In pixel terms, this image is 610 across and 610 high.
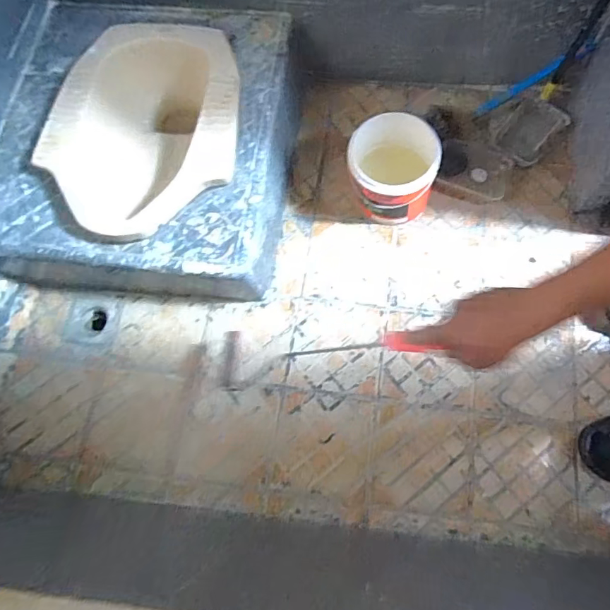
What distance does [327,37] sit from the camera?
40.48 inches

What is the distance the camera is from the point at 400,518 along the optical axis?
2.912 feet

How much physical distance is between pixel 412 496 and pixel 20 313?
36.17 inches

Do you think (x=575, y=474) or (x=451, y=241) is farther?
(x=451, y=241)

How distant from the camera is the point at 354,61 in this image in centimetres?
107.5

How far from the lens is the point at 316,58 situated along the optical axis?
43.22 inches

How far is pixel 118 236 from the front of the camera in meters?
0.898

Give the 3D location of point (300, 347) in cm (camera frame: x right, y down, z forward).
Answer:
(-0.4, 8.6, 100.7)

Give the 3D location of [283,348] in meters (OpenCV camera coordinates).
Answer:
(-0.041, 0.089, 1.017)

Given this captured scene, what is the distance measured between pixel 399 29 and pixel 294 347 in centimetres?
73.3

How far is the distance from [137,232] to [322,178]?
0.447 m

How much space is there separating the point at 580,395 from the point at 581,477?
0.153 metres

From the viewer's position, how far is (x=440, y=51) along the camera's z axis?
0.989 m

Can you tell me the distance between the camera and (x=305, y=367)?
1.000m

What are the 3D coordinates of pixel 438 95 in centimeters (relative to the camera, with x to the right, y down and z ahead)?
(33.6, -52.4, 108.9)

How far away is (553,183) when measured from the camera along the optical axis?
983mm

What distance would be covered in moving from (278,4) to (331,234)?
0.514m

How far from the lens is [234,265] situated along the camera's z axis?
87.5 cm

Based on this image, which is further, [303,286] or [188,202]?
[303,286]

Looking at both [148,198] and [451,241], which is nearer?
[148,198]

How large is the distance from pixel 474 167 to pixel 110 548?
1011 millimetres
